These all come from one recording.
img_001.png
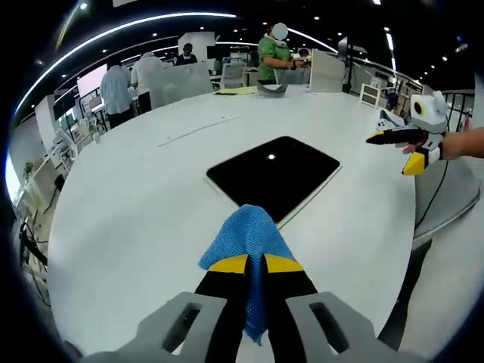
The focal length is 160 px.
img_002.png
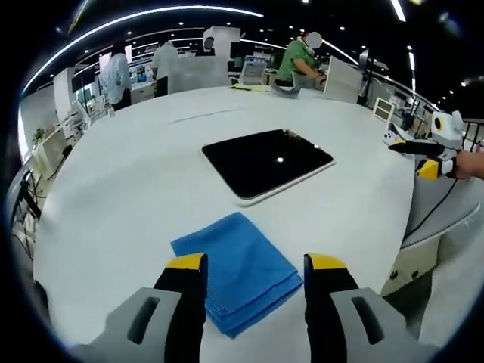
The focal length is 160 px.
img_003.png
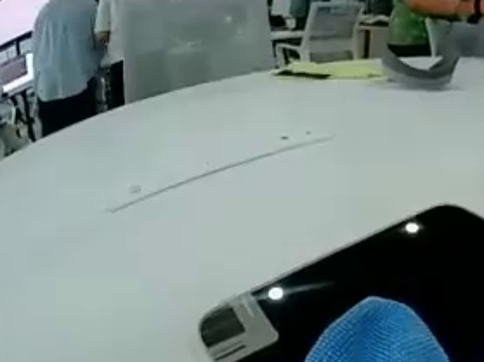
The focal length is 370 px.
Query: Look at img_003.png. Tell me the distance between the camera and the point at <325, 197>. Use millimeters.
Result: Around 324 mm.
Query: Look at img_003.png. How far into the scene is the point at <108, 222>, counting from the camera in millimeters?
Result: 366 mm, roughly.
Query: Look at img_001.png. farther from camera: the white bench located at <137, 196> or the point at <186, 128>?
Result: The point at <186, 128> is deeper.
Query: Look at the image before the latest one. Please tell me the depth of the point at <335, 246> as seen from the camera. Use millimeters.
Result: Close to 165 mm.
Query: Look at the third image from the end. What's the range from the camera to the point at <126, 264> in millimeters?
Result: Maybe 147 mm.
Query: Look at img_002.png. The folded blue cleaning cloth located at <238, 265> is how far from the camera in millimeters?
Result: 134 mm.
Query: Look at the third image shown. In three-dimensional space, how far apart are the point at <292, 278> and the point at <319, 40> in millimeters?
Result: My estimate is 2654 mm.
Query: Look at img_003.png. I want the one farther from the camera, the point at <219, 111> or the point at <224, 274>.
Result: The point at <219, 111> is farther.
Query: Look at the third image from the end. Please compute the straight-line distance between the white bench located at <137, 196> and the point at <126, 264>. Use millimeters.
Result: Close to 133 mm.
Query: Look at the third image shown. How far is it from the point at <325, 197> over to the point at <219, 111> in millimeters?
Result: Looks like 393 mm.
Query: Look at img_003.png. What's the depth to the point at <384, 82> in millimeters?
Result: I'd estimate 769 mm.
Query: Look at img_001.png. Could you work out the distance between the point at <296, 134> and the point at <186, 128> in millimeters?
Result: Close to 339 mm.
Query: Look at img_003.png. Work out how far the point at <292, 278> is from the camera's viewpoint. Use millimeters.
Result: 228 mm or so.
